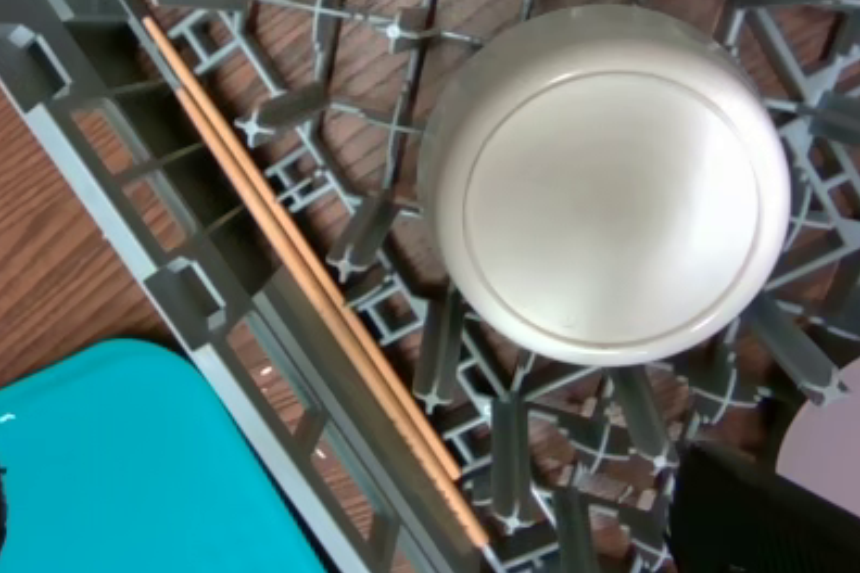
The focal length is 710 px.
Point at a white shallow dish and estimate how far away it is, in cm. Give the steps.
Position in the image: (604, 176)
Edges: (542, 18), (668, 353)
Span in the image = √((668 - 542)² + (353 - 18)²) = 358 px
Physical span ≈ 10.9 cm
Distance from the camera = focal length · physical span / span in the image = 710 · 10.9 / 358 = 21.6 cm
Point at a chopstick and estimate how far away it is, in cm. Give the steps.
Position in the image: (276, 222)
Edges: (141, 23), (487, 540)
Span in the image = √((487 - 141)² + (540 - 23)²) = 622 px
Physical span ≈ 27.5 cm
Distance from the camera = focal length · physical span / span in the image = 710 · 27.5 / 622 = 31.4 cm
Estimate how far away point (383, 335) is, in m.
0.313
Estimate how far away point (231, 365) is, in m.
0.240
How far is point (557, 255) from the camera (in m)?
0.207
